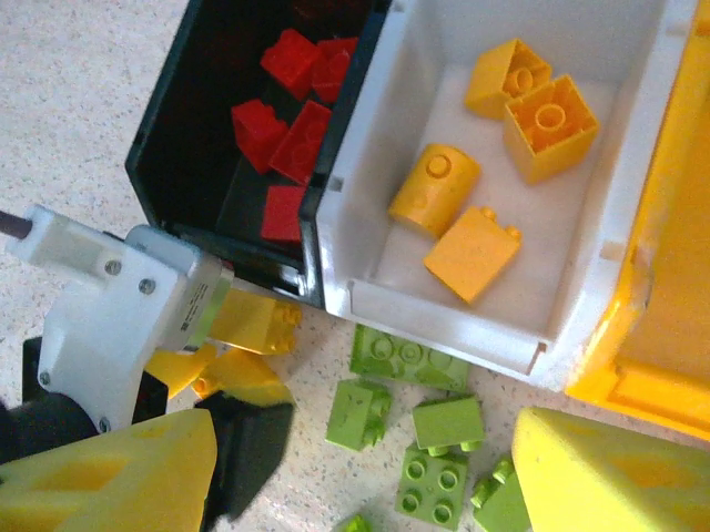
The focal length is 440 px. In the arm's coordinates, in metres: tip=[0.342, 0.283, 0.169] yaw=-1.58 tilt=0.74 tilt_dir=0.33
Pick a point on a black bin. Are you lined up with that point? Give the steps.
Black bin: at (179, 133)
Going straight down, the gripper lands at: (438, 398)
Gap right in the image ≈ -0.137 m
Gap up in the image ≈ 0.148 m
Image right, in the arm's axes = (cos(yaw), sin(yaw)) = (cos(-1.58), sin(-1.58)) = (-0.009, -1.000)
Image up, in the arm's axes = (-sin(yaw), cos(yaw)) = (1.000, -0.009)
Move = gap right × image right + gap up × image up = -0.137 × (-0.009, -1.000) + 0.148 × (1.000, -0.009) = (0.149, 0.136) m
Goal = tip + move = (0.342, 0.283) + (0.149, 0.136) = (0.491, 0.419) m
Distance to move = √(0.149² + 0.136²) = 0.202 m
Lined up (within 0.02 m)? 0.202 ≥ 0.02, so no
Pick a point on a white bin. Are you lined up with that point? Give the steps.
White bin: at (366, 188)
Going straight down, the gripper lands at: (438, 398)
Gap right in the image ≈ -0.025 m
Gap up in the image ≈ 0.098 m
Image right, in the arm's axes = (cos(yaw), sin(yaw)) = (cos(-1.58), sin(-1.58)) = (-0.009, -1.000)
Image up, in the arm's axes = (-sin(yaw), cos(yaw)) = (1.000, -0.009)
Move = gap right × image right + gap up × image up = -0.025 × (-0.009, -1.000) + 0.098 × (1.000, -0.009) = (0.098, 0.024) m
Goal = tip + move = (0.342, 0.283) + (0.098, 0.024) = (0.440, 0.307) m
Distance to move = √(0.098² + 0.024²) = 0.101 m
Lined up (within 0.02 m)? 0.101 ≥ 0.02, so no
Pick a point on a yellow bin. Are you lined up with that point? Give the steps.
Yellow bin: at (666, 278)
Going straight down, the gripper lands at: (438, 398)
Gap right in the image ≈ 0.111 m
Gap up in the image ≈ 0.056 m
Image right, in the arm's axes = (cos(yaw), sin(yaw)) = (cos(-1.58), sin(-1.58)) = (-0.009, -1.000)
Image up, in the arm's axes = (-sin(yaw), cos(yaw)) = (1.000, -0.009)
Move = gap right × image right + gap up × image up = 0.111 × (-0.009, -1.000) + 0.056 × (1.000, -0.009) = (0.055, -0.112) m
Goal = tip + move = (0.342, 0.283) + (0.055, -0.112) = (0.397, 0.171) m
Distance to move = √(0.055² + (-0.112)²) = 0.125 m
Lined up (within 0.02 m)? 0.125 ≥ 0.02, so no
